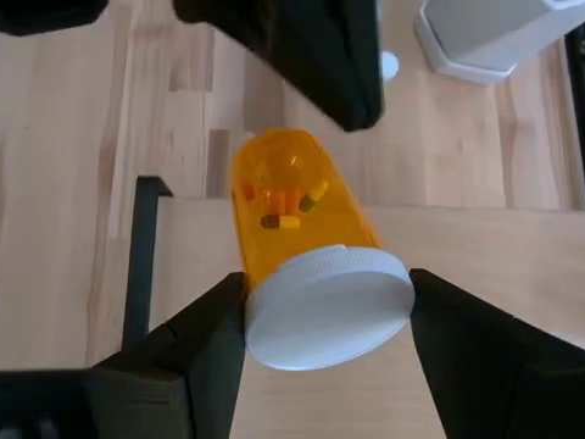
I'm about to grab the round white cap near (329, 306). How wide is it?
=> ~4 centimeters.
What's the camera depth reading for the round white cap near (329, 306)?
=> ~10 centimeters.
